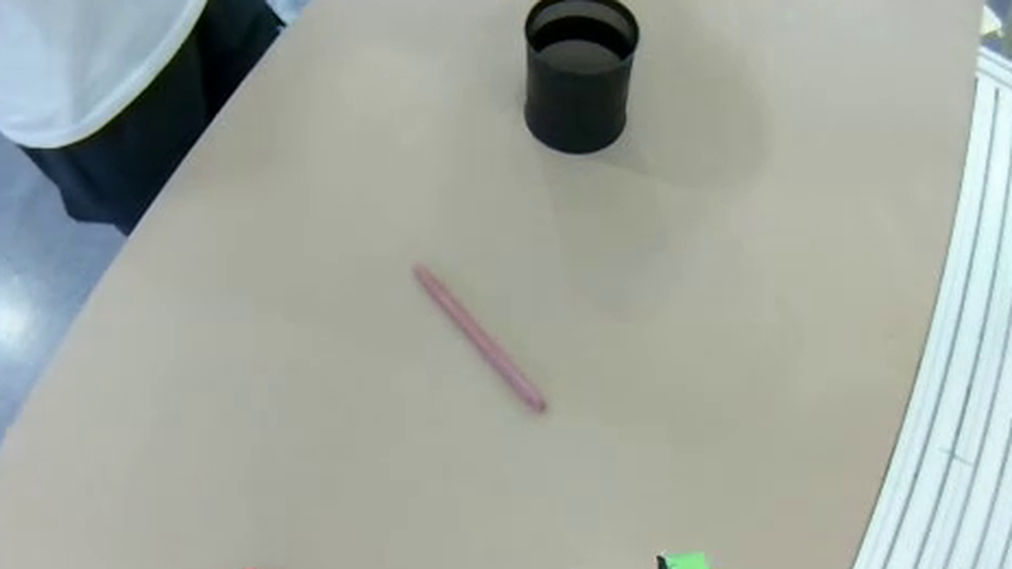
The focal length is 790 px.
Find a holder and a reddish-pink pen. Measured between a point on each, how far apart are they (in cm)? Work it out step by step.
Holder: at (579, 66), depth ~ 56.2 cm
Reddish-pink pen: at (480, 336), depth ~ 55.8 cm
Difference across the image ~ 22.1 cm
Depth difference = 56.2 - 55.8 = 0.4 cm
Distance = sqrt(difference across the image**2 + depth difference**2) = sqrt(22.1**2 + 0.4**2) = 22.1 cm
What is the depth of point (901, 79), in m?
0.592
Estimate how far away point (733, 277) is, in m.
0.554
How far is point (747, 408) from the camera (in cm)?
52.2
